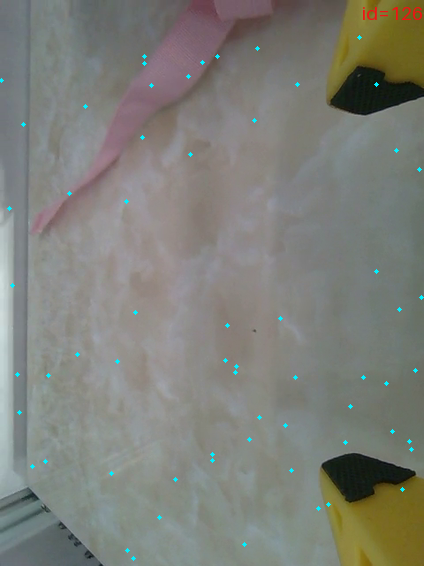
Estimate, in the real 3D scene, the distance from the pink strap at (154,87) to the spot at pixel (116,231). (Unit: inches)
4.0
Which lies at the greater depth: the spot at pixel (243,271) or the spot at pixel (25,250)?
spot at pixel (25,250)
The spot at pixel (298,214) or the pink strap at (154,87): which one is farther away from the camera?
pink strap at (154,87)
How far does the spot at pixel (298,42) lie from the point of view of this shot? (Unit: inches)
6.5
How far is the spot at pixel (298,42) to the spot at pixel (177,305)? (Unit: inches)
6.1
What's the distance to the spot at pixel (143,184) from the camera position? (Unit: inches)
9.4
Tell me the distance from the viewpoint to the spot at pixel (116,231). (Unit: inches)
10.3
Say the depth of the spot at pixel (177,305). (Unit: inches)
8.8
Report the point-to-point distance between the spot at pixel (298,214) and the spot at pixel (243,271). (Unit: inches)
1.6
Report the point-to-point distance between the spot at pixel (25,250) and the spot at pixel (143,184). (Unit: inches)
8.9
